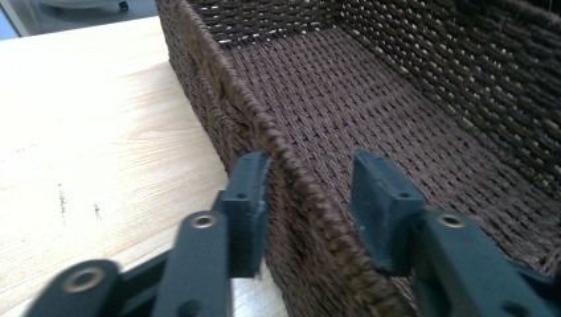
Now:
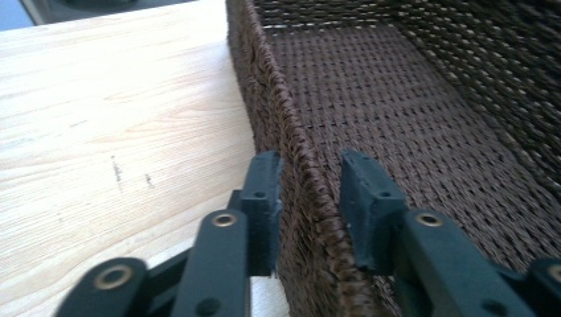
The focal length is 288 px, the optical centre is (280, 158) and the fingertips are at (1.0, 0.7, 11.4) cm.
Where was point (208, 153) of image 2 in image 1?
[166, 179]
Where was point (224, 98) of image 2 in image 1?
[188, 118]
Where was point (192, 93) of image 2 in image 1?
[154, 112]
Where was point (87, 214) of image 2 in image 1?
[21, 253]
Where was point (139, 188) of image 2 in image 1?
[85, 220]
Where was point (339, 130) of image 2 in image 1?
[312, 144]
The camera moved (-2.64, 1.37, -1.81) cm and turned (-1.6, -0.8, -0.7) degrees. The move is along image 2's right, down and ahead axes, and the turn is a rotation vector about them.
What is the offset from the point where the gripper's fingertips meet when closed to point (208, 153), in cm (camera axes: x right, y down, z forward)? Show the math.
Match in image 1: (166, 179)
Lens distortion: small
Without the rotation = (166, 179) rotated by (1.6, 0.8, 0.7) degrees = (171, 169)
Disparity in x = 171 - 208 = -37 px
Pixels from centre = 171 - 280 = -109 px
Depth = (focal length × move right - pixels from centre × move ahead) / disparity = (288 × (-2.64) - (-109) × (-1.81)) / (-37) = (-760.32 - 197.29) / (-37) = -957.61 / (-37) = 25.9 cm
Right of the camera = (x - centre x) × depth / focal length = (208 - 280) × 25.9 / 288 = -6.5 cm
Down from the camera = (y - centre y) × depth / focal length = (153 - 158) × 25.9 / 288 = -0.4 cm
Offset = (right, down, depth) - fingertips = (-6.5, -0.4, 25.9) - (1.0, 0.7, 11.4) = (-7.5, -1.1, 14.5) cm
Between the fingers? no
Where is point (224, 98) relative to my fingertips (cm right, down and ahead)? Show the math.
Match in image 1: (188, 118)
Lens distortion: small
Without the rotation = (188, 118) rotated by (1.6, 0.8, 0.7) degrees = (193, 109)
Disparity in x = 193 - 224 = -31 px
Pixels from centre = 193 - 280 = -87 px
Depth = (focal length × move right - pixels from centre × move ahead) / disparity = (288 × (-2.64) - (-87) × (-1.81)) / (-31) = (-760.32 - 157.47) / (-31) = -917.79 / (-31) = 29.6 cm
Right of the camera = (x - centre x) × depth / focal length = (224 - 280) × 29.6 / 288 = -5.8 cm
Down from the camera = (y - centre y) × depth / focal length = (98 - 158) × 29.6 / 288 = -6.2 cm
Offset = (right, down, depth) - fingertips = (-5.8, -6.2, 29.6) - (1.0, 0.7, 11.4) = (-6.8, -6.9, 18.2) cm
Between the fingers? no
